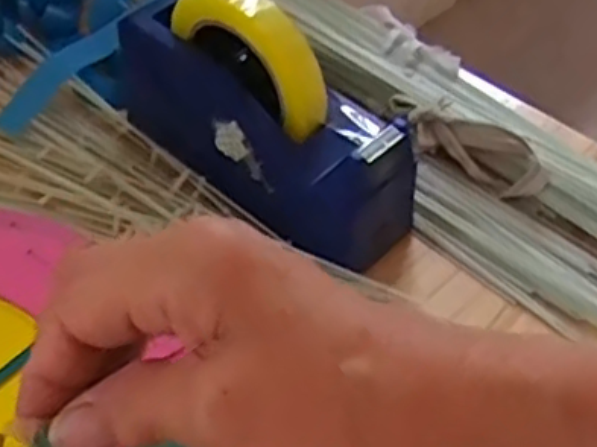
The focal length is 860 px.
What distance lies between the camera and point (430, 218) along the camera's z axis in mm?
551

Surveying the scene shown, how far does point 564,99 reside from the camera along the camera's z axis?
149.0 cm

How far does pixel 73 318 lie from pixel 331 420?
8.0 centimetres

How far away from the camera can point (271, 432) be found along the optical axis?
0.217 m

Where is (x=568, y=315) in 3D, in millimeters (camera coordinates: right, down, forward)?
(161, 55, 509)

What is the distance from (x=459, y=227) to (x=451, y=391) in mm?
333

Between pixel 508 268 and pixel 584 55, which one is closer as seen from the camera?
pixel 508 268

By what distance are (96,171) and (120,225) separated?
0.044 meters

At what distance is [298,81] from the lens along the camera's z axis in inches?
19.23

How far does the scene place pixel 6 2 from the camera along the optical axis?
670mm

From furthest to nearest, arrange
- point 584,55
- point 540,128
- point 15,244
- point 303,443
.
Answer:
point 584,55 > point 540,128 > point 15,244 > point 303,443

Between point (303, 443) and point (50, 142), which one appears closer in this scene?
point (303, 443)

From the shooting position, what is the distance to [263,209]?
52.9 cm

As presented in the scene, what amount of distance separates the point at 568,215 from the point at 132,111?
29.7 cm

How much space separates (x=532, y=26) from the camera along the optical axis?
1515mm

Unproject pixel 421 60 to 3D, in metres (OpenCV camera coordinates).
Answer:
(0.094, -0.125, 0.656)

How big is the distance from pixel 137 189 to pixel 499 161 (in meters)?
0.235

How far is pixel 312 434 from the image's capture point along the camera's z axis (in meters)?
0.218

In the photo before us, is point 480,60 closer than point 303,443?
No

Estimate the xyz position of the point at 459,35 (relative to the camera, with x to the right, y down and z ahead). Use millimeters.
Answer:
(305, -355, 1614)

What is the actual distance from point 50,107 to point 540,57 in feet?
3.628

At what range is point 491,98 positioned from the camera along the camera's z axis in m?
0.636

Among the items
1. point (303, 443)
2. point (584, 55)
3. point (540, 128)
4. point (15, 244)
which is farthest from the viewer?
point (584, 55)
